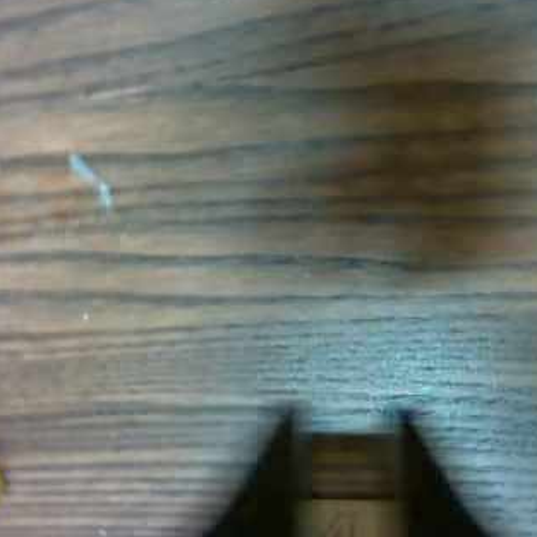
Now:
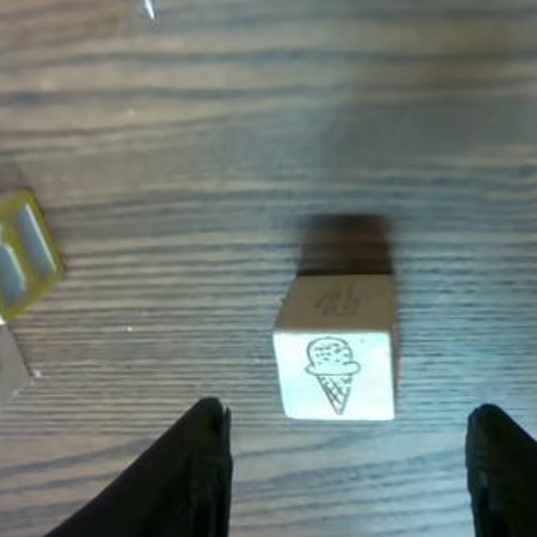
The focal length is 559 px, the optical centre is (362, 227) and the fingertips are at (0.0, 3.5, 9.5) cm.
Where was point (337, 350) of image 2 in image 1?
out of view
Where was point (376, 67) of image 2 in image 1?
[379, 276]
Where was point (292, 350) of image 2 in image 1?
out of view
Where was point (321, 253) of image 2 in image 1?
[317, 475]
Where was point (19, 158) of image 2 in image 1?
out of view
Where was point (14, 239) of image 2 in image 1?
out of view
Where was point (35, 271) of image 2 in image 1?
out of view
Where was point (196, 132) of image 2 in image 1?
[164, 341]
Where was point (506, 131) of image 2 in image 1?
out of view
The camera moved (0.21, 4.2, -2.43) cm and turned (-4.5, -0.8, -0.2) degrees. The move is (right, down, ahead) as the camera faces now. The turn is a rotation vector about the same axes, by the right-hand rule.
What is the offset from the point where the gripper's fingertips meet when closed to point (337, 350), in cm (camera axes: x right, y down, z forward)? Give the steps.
In image 1: out of view, so can't triangulate
Depth: about 13.6 cm
Right of the camera = (x - centre x) * depth / focal length = (337 - 362) * 13.6 / 559 = -0.6 cm
Down from the camera = (y - centre y) * depth / focal length = (350 - 227) * 13.6 / 559 = 3.0 cm
From the fingertips = (right, down, depth) - fingertips = (-0.6, 3.0, 13.6) - (0.0, 3.5, 9.5) = (-0.6, -0.5, 4.1) cm
Would the fingertips close on that exact spot? no
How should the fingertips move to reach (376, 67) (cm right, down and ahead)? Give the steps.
In image 1: (379, 276)
Lens distortion: small
With the camera's turn undone = (379, 276) rotated by (4.5, 0.8, 0.2) degrees = (387, 232)
Shift in y = 232 - 67 = 165 px
Pixels from centre = 232 - 227 = 5 px
Depth = (focal length * move down - pixels from centre * move ahead) / shift = (559 * 4.2 - 5 * (-2.43)) / 165 = (2347.8 - (-12.15)) / 165 = 2359.95 / 165 = 14.3 cm
Right of the camera = (x - centre x) * depth / focal length = (376 - 362) * 14.3 / 559 = 0.4 cm
Down from the camera = (y - centre y) * depth / focal length = (67 - 227) * 14.3 / 559 = -4.1 cm
From the fingertips = (right, down, depth) - fingertips = (0.4, -4.1, 14.3) - (0.0, 3.5, 9.5) = (0.4, -7.6, 4.8) cm
Would the fingertips close on that exact spot? no
